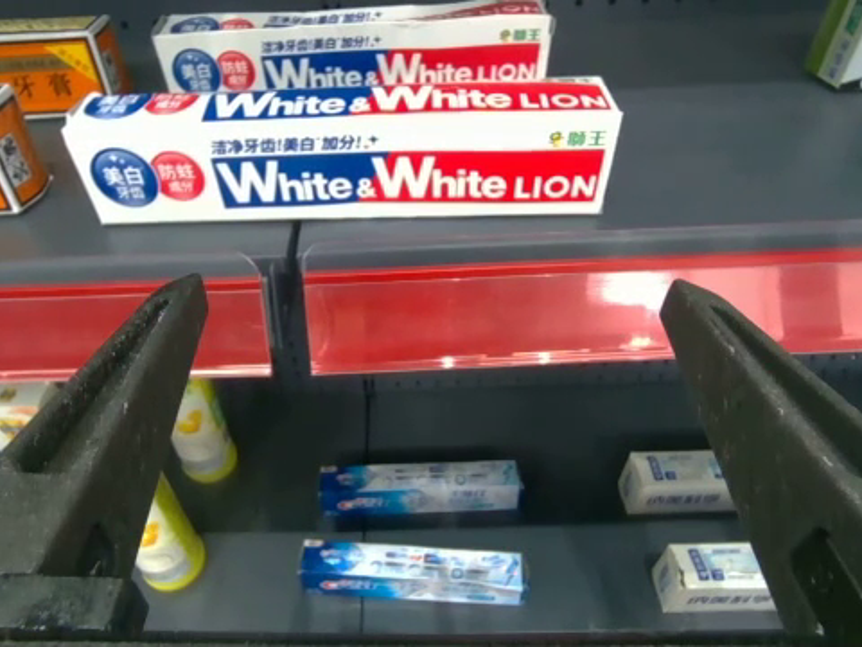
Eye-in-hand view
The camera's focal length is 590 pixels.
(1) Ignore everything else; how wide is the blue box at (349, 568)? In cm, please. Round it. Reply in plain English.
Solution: The estimated width of the blue box at (349, 568) is 5cm.
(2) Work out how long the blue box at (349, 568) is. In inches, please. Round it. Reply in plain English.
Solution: The longest measurement of the blue box at (349, 568) is around 8in.
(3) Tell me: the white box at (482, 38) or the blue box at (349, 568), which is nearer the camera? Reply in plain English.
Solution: Of the blue box at (349, 568) and the white box at (482, 38), the one nearer the lens is the white box.
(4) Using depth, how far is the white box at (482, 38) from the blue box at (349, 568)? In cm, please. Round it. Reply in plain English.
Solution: The vector from the white box at (482, 38) to the blue box at (349, 568) has a length of 44cm.
